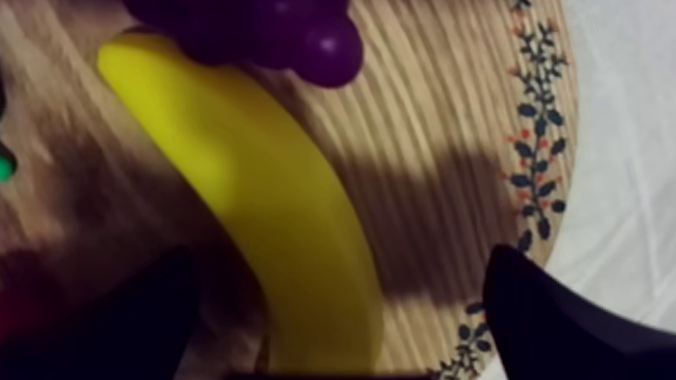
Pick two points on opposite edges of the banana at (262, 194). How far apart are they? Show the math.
Physical size ≈ 2.9 cm
Endpoints: (218, 220), (325, 158)
Apparent size = √((325 − 218)² + (220 − 158)²) = 124 px
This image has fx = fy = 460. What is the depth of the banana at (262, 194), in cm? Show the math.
Depth = focal length × physical size ÷ apparent size = 460 × 2.9 ÷ 124 = 10.8 cm
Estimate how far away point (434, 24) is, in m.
0.130
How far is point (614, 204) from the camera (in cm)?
18.0
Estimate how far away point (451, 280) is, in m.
0.151
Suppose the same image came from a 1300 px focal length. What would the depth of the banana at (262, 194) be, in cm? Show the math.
Depth = focal length × physical size ÷ apparent size = 1300 × 2.9 ÷ 124 = 30.4 cm
